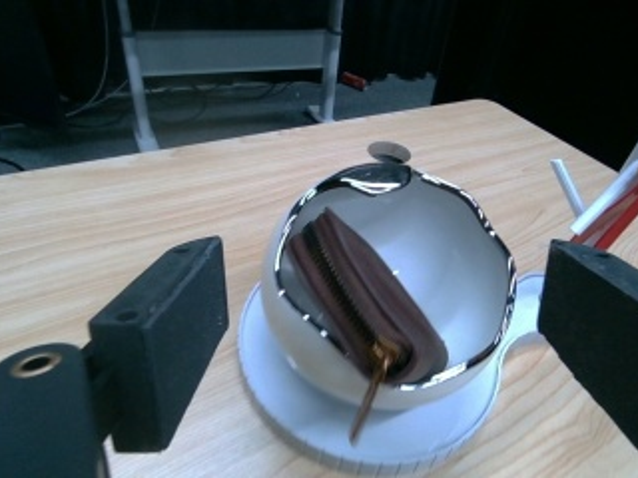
Give me the range from the camera to point <525, 425>. In inches, please. A rough figure will do. Answer in JSON.

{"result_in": 10}

Judging from the image, how far is point <365, 337> from point <525, 425>? In inches, please. A rough figure will do. Answer in JSON.

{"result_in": 6}

Kindly provide the distance between point <206, 90> and point <254, 241>. In inches, please. A rough figure will do. Answer in JSON.

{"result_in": 76}

hey which is further back, point <98, 88> or point <365, 337>
Answer in JSON.

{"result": "point <98, 88>"}

What's the distance from my viewpoint to point <314, 455>? In inches, please. A rough figure will do. Answer in JSON.

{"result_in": 9}

What is the distance between point <180, 453> and point <98, 88>, measured point to point? In inches, please. A rough figure will do. Answer in JSON.

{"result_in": 73}

Point <206, 90>: less than 60 inches from camera? Answer in JSON.

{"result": false}

depth of point <180, 453>
In inches, please. A rough figure will do. Answer in JSON.

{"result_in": 9}

